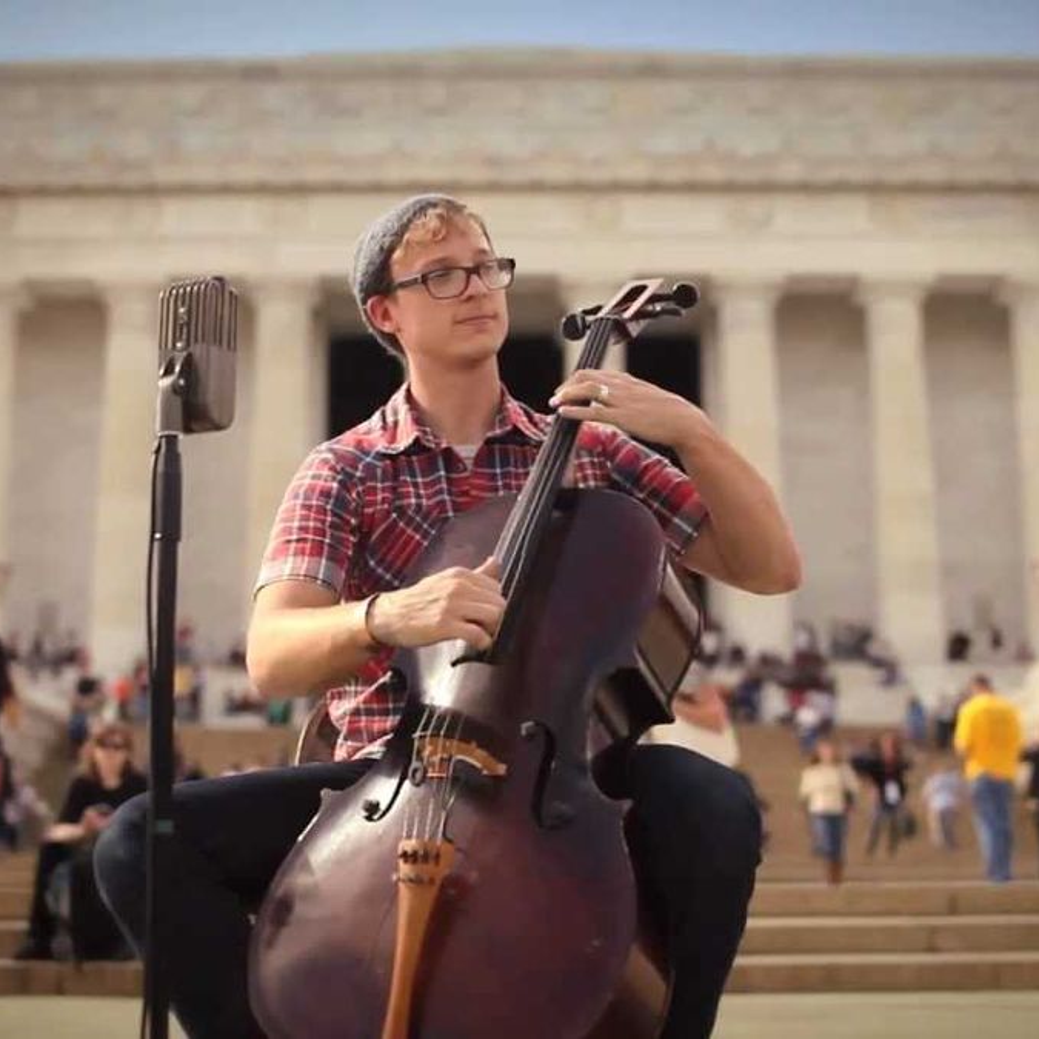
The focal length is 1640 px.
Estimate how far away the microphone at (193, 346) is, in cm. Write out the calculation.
Edges: (200, 277), (195, 434)
Physical size parallel to the image plane ≈ 37.0 cm
Size in pixels = √((200 - 195)² + (434 - 277)²) = 157 px
Distance = focal length · physical size / size in pixels = 1640 · 37.0 / 157 = 386.5 cm
